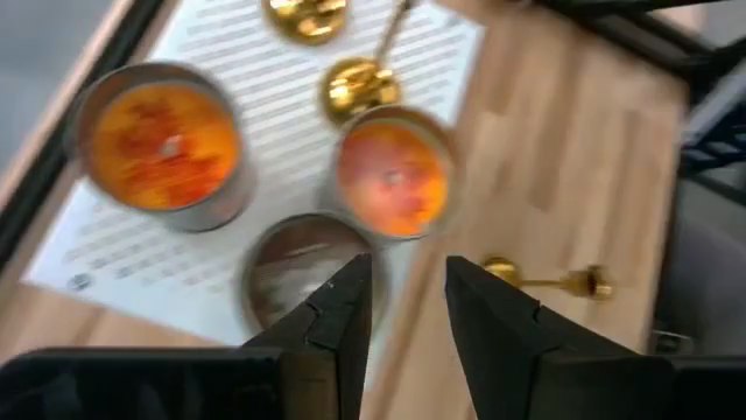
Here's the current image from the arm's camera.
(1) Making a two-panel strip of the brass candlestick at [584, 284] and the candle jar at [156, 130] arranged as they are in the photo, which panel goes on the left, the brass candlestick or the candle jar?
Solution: the candle jar
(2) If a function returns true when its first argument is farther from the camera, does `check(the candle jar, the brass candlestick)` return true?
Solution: no
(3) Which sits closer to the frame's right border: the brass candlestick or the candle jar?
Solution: the brass candlestick
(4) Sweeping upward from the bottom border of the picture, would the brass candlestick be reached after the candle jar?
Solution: no
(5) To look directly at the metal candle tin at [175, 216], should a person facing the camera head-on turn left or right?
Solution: right
